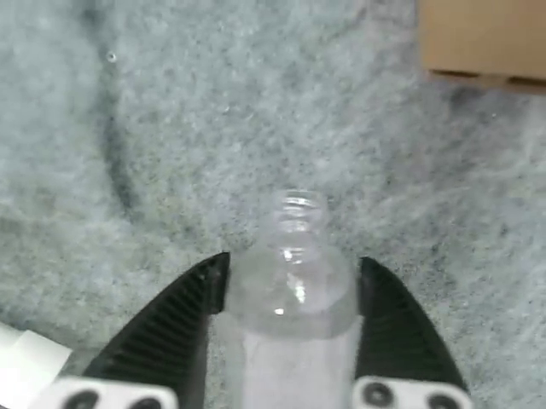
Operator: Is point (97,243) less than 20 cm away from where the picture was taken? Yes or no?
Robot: yes
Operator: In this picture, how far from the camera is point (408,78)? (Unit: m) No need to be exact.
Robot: roughly 0.13 m
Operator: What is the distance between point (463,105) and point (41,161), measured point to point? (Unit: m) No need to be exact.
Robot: roughly 0.14 m
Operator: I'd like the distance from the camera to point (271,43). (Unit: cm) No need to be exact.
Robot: roughly 12 cm
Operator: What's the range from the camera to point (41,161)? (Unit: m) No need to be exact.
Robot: roughly 0.12 m
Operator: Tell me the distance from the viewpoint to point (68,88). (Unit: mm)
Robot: roughly 114 mm
